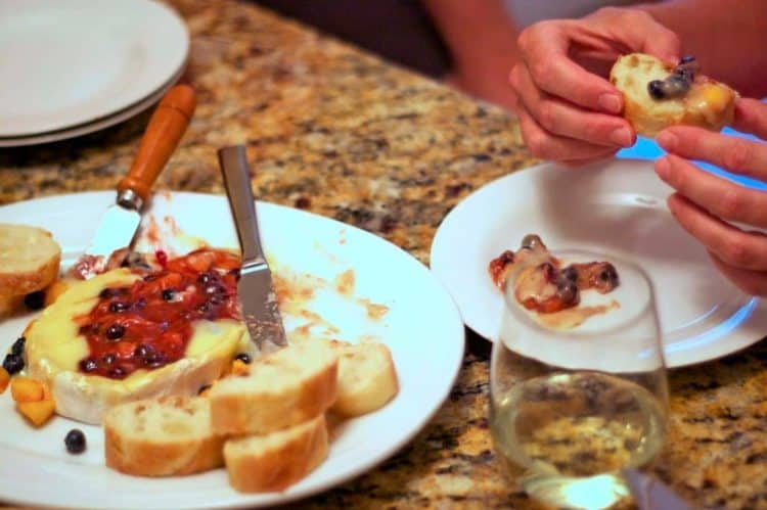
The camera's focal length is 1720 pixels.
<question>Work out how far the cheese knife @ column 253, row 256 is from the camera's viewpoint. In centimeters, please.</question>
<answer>95.2cm</answer>
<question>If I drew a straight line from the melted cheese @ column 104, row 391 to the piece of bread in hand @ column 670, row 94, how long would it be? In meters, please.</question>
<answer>0.335m</answer>
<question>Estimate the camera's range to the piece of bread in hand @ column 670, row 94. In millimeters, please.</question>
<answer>916mm</answer>
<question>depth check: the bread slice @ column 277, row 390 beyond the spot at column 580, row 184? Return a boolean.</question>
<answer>False</answer>
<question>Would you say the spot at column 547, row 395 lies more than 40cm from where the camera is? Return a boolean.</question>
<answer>True</answer>
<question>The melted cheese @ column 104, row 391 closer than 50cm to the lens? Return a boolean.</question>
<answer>False</answer>
